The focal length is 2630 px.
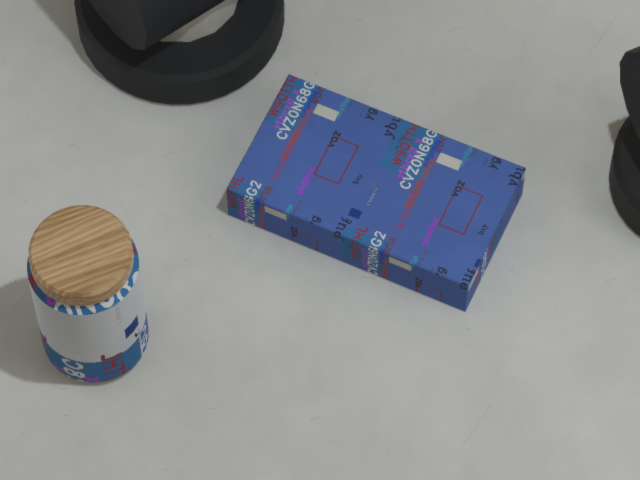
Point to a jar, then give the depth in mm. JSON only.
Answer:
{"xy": [88, 293], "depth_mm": 1541}

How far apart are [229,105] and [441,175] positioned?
0.160m

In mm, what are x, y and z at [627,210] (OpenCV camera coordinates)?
(196, -19, 1681)

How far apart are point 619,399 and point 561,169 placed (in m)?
0.166

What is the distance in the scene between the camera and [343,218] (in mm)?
1659

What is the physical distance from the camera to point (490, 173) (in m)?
1.674

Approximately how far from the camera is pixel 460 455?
1.625 m

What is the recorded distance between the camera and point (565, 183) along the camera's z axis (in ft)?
5.619

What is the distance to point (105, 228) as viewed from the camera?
156.0cm

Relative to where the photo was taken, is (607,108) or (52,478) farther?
(607,108)

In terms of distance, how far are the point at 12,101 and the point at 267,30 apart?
176mm

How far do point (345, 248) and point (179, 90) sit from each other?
0.158 meters

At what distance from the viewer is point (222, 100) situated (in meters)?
1.742

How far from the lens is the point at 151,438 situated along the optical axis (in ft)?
5.349

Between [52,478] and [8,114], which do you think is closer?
[52,478]

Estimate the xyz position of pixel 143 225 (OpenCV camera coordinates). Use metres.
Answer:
(-0.114, -0.009, 1.699)

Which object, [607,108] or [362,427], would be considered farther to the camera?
[607,108]

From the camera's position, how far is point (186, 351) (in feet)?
5.439
